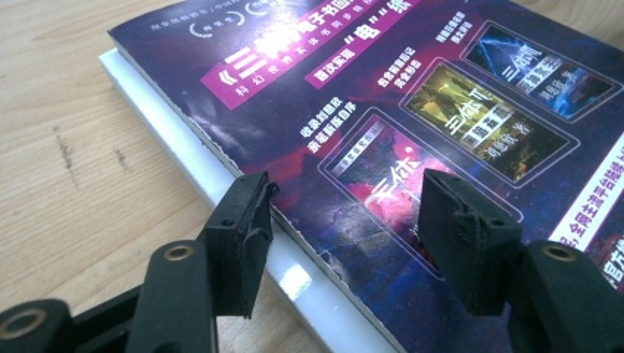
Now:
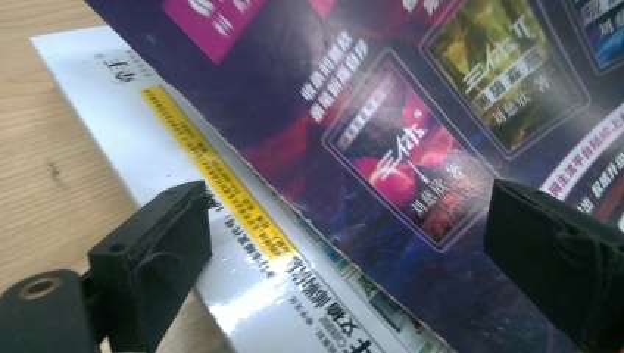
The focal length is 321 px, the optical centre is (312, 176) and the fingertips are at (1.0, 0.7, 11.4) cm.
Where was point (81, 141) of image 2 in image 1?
[138, 131]
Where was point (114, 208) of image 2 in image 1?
[171, 184]
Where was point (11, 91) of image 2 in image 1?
[79, 93]
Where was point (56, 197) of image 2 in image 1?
[125, 179]
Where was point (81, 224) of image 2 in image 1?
[147, 199]
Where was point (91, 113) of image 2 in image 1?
[149, 108]
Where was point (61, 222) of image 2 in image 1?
[131, 199]
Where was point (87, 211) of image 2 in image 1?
[150, 188]
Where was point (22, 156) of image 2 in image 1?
[94, 146]
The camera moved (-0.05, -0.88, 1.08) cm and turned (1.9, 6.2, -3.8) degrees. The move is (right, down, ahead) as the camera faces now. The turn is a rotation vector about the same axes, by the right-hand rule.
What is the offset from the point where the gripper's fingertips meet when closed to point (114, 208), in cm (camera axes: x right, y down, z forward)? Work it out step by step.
In image 1: (171, 184)
Lens distortion: small
Corrected for the turn = (171, 184) rotated by (-1.9, -6.2, 3.8) degrees = (127, 184)
Parallax in y = 184 − 208 = -24 px
Pixels from centre = 184 − 176 = 8 px
Depth = (focal length × move down − pixels from centre × move ahead) / parallax = (321 × (-0.88) − 8 × 1.08) / (-24) = (-282.48 − 8.64) / (-24) = -291.12 / (-24) = 12.1 cm
Right of the camera = (x − centre x) × depth / focal length = (114 − 312) × 12.1 / 321 = -7.5 cm
Down from the camera = (y − centre y) × depth / focal length = (208 − 176) × 12.1 / 321 = 1.2 cm
Offset = (right, down, depth) − fingertips = (-7.5, 1.2, 12.1) − (1.0, 0.7, 11.4) = (-8.5, 0.5, 0.7) cm
Between the fingers? no
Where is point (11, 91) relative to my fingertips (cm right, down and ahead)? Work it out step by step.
In image 1: (79, 93)
Lens distortion: small
Corrected for the turn = (79, 93) rotated by (-1.9, -6.2, 3.8) degrees = (30, 80)
Parallax in x = 30 − 11 = 19 px
Pixels from centre = 30 − 312 = -282 px
Depth = (focal length × move right − pixels from centre × move ahead) / parallax = (321 × (-0.05) − (-282) × 1.08) / 19 = (-16.05 − (-304.56)) / 19 = 288.51 / 19 = 15.2 cm
Right of the camera ≈ -14.4 cm
Down from the camera ≈ -4.1 cm
Offset = (right, down, depth) − fingertips = (-14.4, -4.1, 15.2) − (1.0, 0.7, 11.4) = (-15.4, -4.8, 3.8) cm
Between the fingers? no
